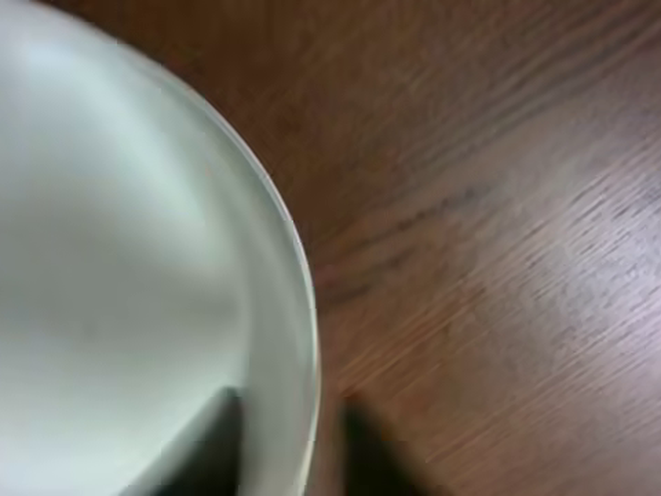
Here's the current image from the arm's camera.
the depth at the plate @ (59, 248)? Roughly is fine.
0.15 meters, roughly.
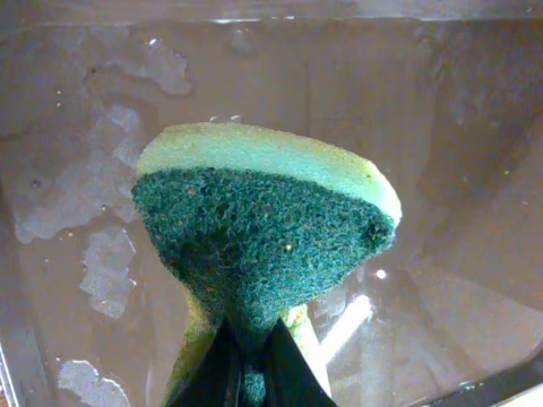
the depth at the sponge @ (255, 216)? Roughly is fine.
0.08 meters, roughly.
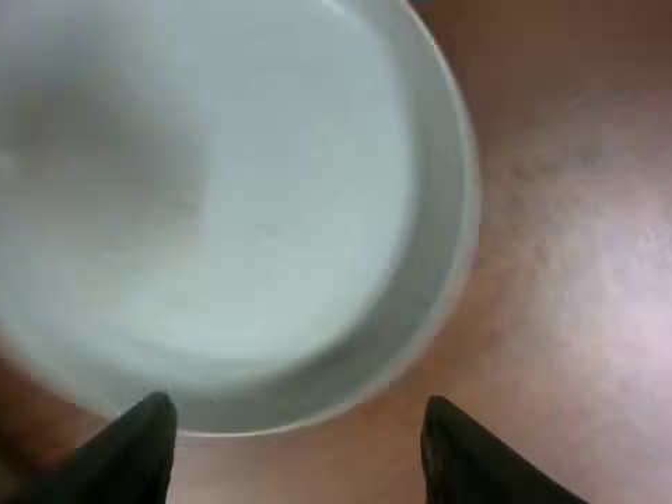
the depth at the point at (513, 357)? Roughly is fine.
0.20 meters, roughly.
